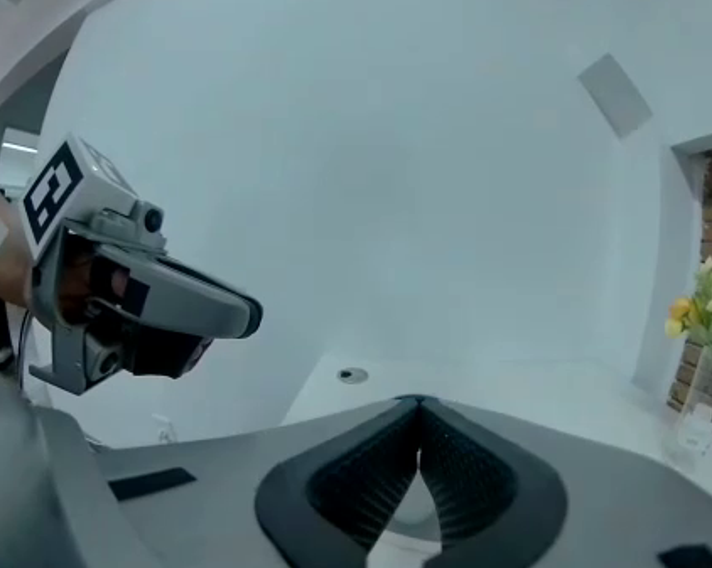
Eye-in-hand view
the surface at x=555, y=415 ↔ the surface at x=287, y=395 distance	0.652 metres.
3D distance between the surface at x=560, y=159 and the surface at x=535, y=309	0.423 metres.
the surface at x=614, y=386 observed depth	0.397 metres.
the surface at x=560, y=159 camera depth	0.485 metres.
